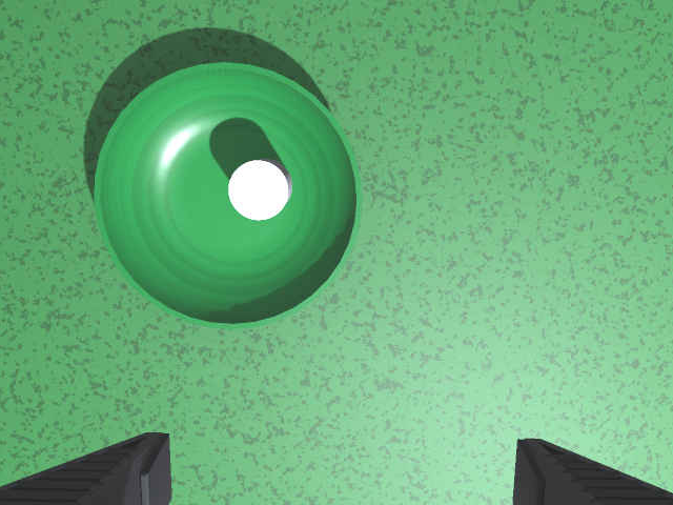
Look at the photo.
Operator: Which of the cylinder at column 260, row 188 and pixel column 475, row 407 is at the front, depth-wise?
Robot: Pretty sure it's the cylinder at column 260, row 188.
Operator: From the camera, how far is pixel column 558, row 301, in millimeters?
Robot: Around 394 mm.
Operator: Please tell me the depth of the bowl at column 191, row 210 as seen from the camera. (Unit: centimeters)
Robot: About 38.0 cm.
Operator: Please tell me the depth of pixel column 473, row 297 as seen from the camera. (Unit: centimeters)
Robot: 39.4 cm, roughly.
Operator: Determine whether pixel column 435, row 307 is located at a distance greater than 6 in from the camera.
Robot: Yep
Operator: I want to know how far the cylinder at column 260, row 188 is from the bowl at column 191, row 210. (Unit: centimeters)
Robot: approx 5.7 cm
